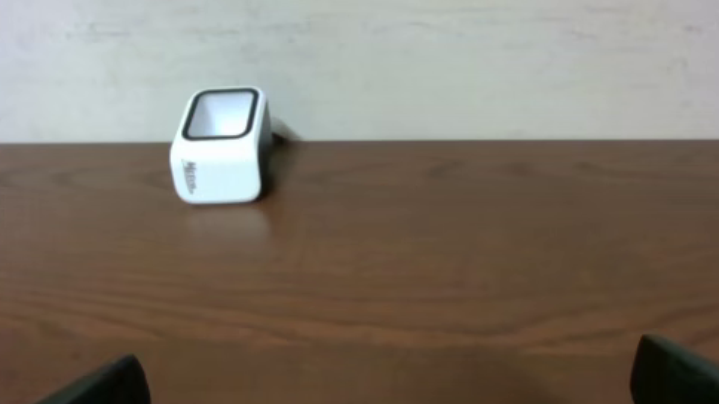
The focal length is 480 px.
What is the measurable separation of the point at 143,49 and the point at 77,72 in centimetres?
10.2

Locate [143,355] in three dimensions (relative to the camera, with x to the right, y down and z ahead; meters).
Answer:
(-0.145, 0.104, 0.326)

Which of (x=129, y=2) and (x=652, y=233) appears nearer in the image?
(x=652, y=233)

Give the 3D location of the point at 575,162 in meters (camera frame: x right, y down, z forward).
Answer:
(0.243, -0.044, 0.531)

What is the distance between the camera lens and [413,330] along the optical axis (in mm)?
329

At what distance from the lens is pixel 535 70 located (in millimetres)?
544

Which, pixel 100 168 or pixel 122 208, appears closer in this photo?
pixel 122 208

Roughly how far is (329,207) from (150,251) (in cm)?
16.7

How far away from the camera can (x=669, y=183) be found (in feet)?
1.573

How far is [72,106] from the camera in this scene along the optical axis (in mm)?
658

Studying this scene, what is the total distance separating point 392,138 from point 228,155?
22.3 cm

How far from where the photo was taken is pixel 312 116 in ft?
2.016

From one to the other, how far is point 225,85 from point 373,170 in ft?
0.730

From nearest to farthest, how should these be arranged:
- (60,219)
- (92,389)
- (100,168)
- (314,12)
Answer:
1. (92,389)
2. (60,219)
3. (314,12)
4. (100,168)

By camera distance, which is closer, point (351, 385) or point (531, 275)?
point (351, 385)

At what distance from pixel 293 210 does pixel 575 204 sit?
27.5 centimetres

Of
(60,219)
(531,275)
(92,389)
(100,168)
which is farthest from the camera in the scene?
(100,168)

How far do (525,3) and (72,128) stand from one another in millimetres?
605

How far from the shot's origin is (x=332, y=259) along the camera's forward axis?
0.406 metres

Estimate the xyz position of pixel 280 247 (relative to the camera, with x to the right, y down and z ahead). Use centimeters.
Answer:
(-6.9, 4.0, 42.7)

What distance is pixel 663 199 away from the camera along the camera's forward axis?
45.2 centimetres

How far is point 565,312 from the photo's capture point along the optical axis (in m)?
0.333

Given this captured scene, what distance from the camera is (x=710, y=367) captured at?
0.076 metres
